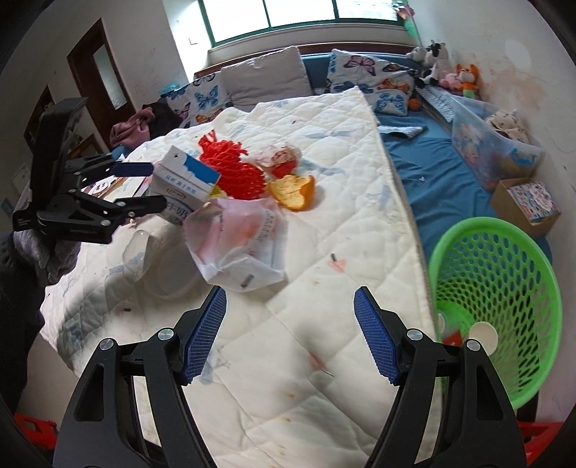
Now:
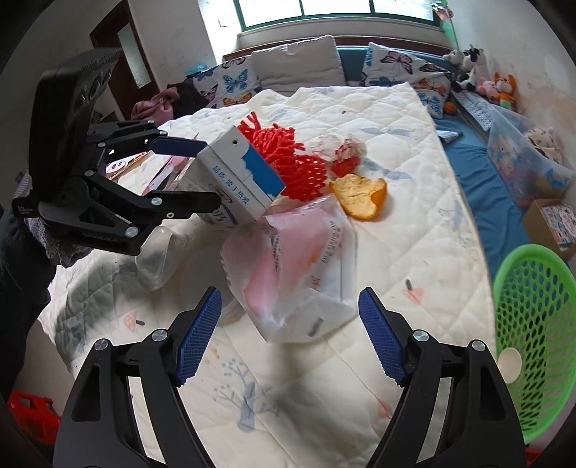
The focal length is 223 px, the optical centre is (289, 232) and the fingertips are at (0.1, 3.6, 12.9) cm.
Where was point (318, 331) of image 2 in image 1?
[250, 284]
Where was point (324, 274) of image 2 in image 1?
[259, 249]
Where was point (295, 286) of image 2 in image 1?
[232, 248]
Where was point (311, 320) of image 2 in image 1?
[244, 274]
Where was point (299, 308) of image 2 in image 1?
[234, 264]
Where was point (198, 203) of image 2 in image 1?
[150, 204]
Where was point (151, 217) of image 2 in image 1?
[118, 214]
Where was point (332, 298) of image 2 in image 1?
[263, 264]
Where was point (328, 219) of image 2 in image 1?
[264, 209]
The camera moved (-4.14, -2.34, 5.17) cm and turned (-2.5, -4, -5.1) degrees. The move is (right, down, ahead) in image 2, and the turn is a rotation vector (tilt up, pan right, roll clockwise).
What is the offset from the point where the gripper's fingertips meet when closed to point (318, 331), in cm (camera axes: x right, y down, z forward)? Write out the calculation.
In image 1: (250, 284)
Lens distortion: too large to triangulate
Estimated depth ≈ 14.4 cm
Right of the camera ≈ 2.0 cm
Down from the camera ≈ 6.9 cm
Offset = (right, down, depth) − fingertips = (2.0, 6.9, 14.4) − (0.1, 3.6, 12.9) = (1.9, 3.3, 1.5) cm
Between the fingers? no
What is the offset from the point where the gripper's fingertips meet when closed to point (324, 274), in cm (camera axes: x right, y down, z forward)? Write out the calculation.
In image 1: (259, 249)
Lens distortion: small
With the camera's turn undone = (259, 249) rotated by (2.5, 4, 5.1) degrees = (274, 237)
Shift in x = 274 − 324 = -50 px
Pixels from centre = 274 − 289 = -15 px
Depth = (focal length × move right − pixels from centre × move ahead) ÷ shift = (223 × (-4.14) − (-15) × 5.17) ÷ (-50) = (-923.22 − (-77.55)) ÷ (-50) = -845.67 ÷ (-50) = 16.9 cm
Right of the camera = (x − centre x) × depth ÷ focal length = (324 − 289) × 16.9 ÷ 223 = 2.7 cm
Down from the camera = (y − centre y) × depth ÷ focal length = (274 − 232) × 16.9 ÷ 223 = 3.2 cm
Offset = (right, down, depth) − fingertips = (2.7, 3.2, 16.9) − (0.1, 3.6, 12.9) = (2.6, -0.4, 4.0) cm
Between the fingers? no
